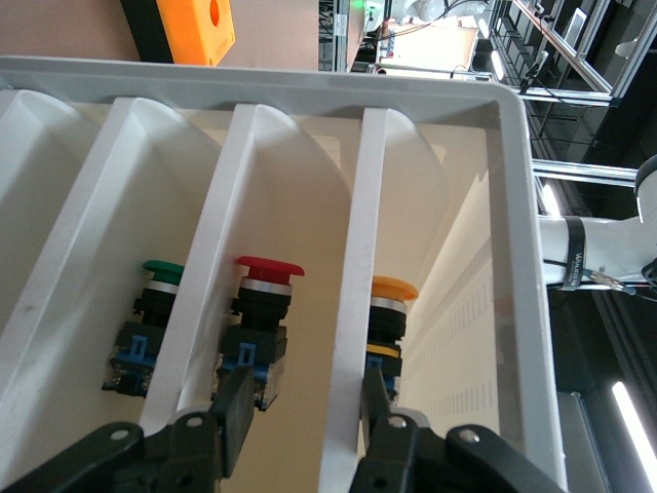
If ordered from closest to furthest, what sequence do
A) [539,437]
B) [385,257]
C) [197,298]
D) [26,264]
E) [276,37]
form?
[539,437], [197,298], [26,264], [385,257], [276,37]

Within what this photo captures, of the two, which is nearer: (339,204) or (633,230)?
(339,204)

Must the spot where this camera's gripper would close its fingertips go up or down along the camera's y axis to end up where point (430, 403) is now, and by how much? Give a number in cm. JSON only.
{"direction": "down", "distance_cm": 5.2}

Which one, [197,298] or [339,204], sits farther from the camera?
[339,204]

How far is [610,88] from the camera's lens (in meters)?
1.687

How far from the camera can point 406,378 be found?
1.377ft

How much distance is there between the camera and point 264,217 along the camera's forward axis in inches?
10.16

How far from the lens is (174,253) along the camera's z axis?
0.276 m

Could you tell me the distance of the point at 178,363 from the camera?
5.98 inches

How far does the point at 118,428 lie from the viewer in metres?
0.110

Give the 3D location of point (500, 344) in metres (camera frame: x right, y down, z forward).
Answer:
(0.067, 0.037, 0.157)

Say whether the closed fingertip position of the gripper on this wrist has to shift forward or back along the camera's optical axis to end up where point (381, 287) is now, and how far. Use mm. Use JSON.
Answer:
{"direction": "forward", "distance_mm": 65}

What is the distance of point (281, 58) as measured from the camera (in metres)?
0.788

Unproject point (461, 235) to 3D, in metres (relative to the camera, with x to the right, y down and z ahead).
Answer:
(0.082, -0.010, 0.252)

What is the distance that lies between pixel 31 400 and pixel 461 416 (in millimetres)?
208

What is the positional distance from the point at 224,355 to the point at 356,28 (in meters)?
2.146

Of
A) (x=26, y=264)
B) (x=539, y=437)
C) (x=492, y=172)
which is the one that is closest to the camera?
(x=539, y=437)

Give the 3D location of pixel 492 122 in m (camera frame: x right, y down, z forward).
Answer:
(0.080, -0.064, 0.198)

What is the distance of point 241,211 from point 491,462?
157mm

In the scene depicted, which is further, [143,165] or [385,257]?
[385,257]

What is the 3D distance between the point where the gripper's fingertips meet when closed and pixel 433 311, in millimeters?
174

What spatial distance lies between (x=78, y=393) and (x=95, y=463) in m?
0.131

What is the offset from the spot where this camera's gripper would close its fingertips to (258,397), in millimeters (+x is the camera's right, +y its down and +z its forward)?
(-28, 14, 42)

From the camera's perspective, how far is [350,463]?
0.448ft

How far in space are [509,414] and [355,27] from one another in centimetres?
215.3

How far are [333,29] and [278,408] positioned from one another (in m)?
1.738

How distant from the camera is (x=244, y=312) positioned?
216mm
